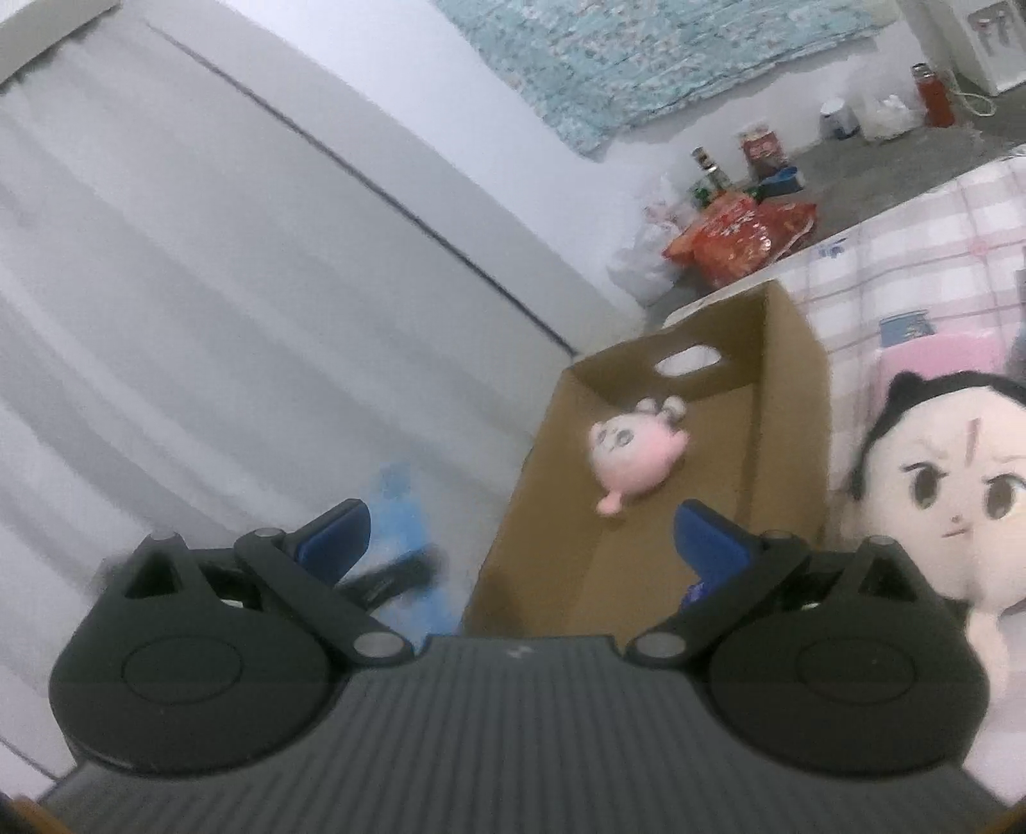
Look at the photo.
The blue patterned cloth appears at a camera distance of 50.3 in.
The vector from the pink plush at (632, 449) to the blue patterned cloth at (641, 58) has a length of 57.7 in.
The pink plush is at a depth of 19.0 in.
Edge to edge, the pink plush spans 4.3 in.
